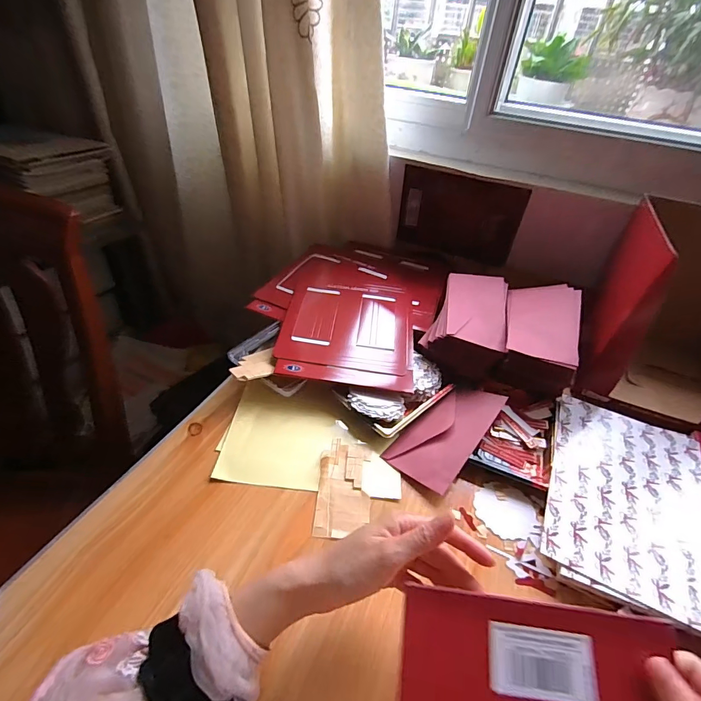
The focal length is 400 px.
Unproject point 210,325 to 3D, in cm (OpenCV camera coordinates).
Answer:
(-42.0, -7.4, 120.3)

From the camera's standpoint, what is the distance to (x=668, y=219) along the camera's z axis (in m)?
0.72

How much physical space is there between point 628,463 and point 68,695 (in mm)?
587

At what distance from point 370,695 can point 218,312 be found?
3.335ft

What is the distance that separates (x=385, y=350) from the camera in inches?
24.21

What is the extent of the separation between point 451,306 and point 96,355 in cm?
58.2

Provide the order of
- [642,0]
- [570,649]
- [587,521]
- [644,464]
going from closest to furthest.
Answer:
[570,649]
[587,521]
[644,464]
[642,0]

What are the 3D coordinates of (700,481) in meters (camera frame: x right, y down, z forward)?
(0.428, 0.160, 0.490)

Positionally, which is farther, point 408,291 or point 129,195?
point 129,195

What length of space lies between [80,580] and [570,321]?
0.67m

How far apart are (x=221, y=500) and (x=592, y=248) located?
2.325 ft

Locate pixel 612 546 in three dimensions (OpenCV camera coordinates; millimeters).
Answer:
(275, 205, 420)

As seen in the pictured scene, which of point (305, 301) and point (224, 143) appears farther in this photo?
point (224, 143)

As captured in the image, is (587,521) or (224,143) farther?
(224,143)

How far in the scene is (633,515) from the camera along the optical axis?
0.45 m

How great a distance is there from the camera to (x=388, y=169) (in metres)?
0.76

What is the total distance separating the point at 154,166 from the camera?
102.1cm

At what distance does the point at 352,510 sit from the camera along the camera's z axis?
45.1 centimetres

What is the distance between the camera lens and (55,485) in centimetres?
93.2

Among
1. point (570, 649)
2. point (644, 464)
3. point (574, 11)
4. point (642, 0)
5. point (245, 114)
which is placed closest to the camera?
point (570, 649)

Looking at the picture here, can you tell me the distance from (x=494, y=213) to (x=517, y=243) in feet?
0.23

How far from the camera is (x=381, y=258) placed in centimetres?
82.3

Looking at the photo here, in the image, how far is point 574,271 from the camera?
0.73 m
